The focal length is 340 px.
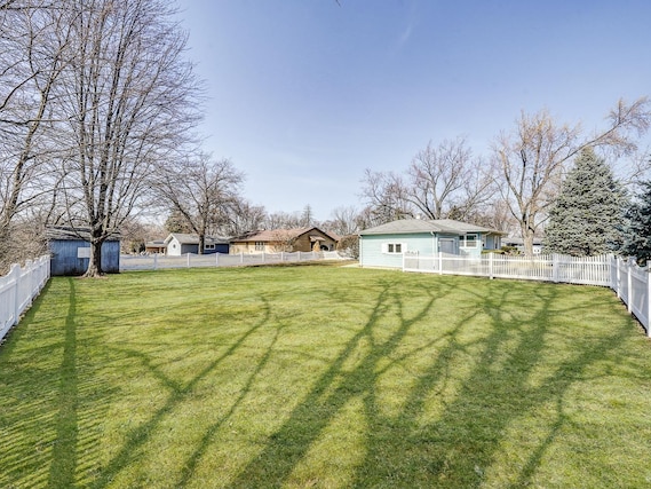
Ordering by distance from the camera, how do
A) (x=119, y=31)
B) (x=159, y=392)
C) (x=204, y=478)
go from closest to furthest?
(x=204, y=478)
(x=159, y=392)
(x=119, y=31)

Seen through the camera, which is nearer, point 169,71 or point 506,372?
point 506,372

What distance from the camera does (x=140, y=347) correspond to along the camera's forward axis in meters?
5.10

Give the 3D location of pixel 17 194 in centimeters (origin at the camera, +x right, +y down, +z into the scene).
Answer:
(-613, -100, 678)

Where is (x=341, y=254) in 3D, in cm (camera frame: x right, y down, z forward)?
(169, 108, 3533)

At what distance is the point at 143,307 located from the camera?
8.34m

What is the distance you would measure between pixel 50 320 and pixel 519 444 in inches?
331

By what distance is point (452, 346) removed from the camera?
5.07 m

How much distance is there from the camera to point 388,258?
2198cm

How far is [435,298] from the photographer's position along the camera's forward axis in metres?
9.45

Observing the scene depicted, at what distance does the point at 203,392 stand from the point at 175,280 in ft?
41.9

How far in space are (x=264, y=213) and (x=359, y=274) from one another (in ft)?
144

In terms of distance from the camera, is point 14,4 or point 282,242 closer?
point 14,4

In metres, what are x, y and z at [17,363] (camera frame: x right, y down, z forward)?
(-4.04, 1.56, 4.47)

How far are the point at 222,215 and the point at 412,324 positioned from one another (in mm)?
37810

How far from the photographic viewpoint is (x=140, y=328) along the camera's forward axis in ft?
20.6

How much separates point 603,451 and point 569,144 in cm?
2589

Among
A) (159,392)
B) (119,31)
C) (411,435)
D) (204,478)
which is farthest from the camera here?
(119,31)

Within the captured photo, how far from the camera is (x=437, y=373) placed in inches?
159

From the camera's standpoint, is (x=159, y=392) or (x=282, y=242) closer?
(x=159, y=392)

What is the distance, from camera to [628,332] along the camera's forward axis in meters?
5.81

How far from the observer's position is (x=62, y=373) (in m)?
4.11

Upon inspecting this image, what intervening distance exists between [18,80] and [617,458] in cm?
864
